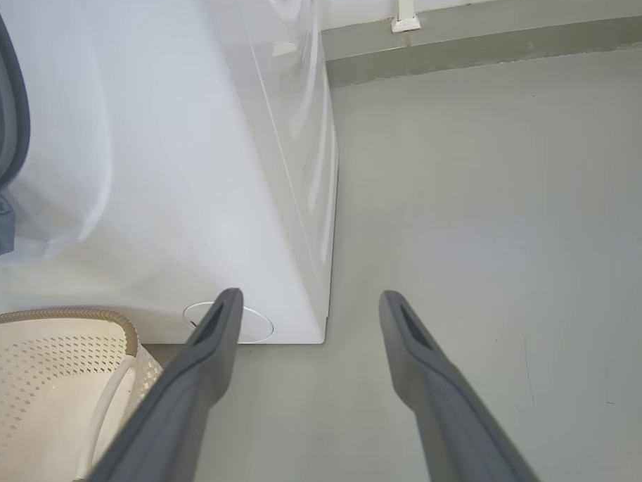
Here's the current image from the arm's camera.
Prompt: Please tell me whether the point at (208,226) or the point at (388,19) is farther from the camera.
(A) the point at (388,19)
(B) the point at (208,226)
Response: A

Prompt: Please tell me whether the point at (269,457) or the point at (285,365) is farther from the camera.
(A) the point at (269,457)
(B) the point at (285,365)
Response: B

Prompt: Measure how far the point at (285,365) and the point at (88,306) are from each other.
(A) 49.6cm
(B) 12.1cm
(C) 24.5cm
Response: C

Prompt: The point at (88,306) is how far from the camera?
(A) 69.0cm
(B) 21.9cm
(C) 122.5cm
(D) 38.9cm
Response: D

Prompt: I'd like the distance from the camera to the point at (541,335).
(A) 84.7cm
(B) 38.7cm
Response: B

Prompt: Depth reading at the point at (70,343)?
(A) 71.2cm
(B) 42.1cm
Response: B

